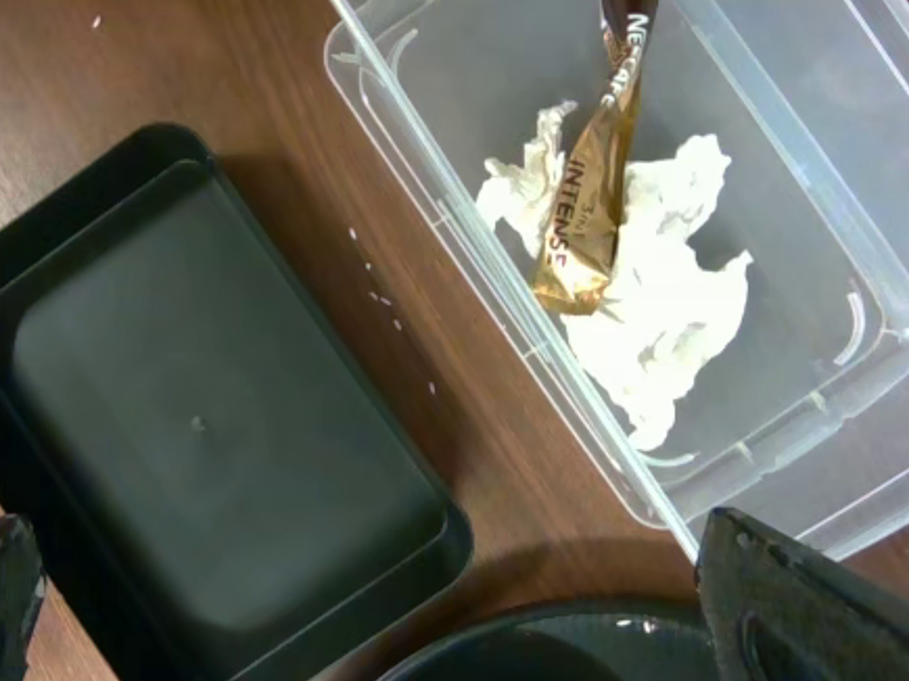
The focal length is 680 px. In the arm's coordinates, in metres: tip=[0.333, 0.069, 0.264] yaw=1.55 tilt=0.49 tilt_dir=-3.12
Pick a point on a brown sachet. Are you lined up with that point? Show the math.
Brown sachet: at (575, 262)
Going straight down, the gripper lands at: (382, 390)
Offset right in the image ≈ 0.094 m
Offset up in the image ≈ 0.067 m
Image right, in the arm's axes = (cos(yaw), sin(yaw)) = (cos(1.55), sin(1.55)) = (0.021, 1.000)
Image up, in the arm's axes = (-sin(yaw), cos(yaw)) = (-1.000, 0.021)
Move = offset right · image right + offset up · image up = 0.094 · (0.021, 1.000) + 0.067 · (-1.000, 0.021) = (-0.065, 0.095) m
Target = tip + move = (0.333, 0.069) + (-0.065, 0.095) = (0.268, 0.164) m
Length of the move = √((-0.065)² + 0.095²) = 0.115 m
Lined up (within 0.02 m)? 0.115 ≥ 0.02, so no
